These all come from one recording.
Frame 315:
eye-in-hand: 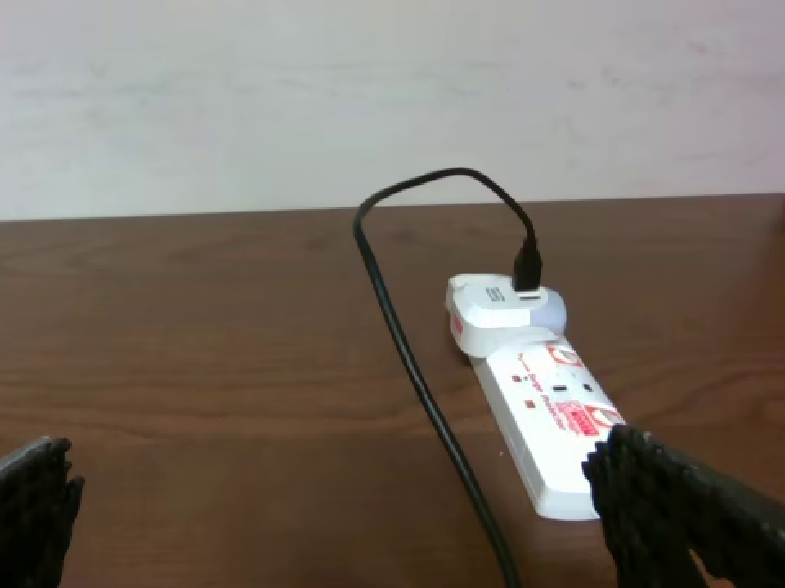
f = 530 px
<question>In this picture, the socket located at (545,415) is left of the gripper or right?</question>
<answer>right</answer>
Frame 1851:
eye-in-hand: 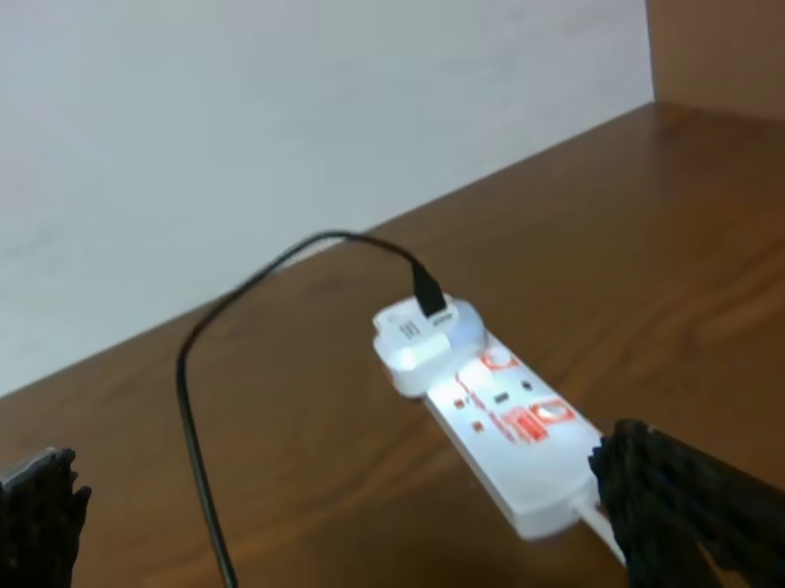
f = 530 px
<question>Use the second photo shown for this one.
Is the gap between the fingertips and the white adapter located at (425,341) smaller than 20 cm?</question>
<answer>no</answer>
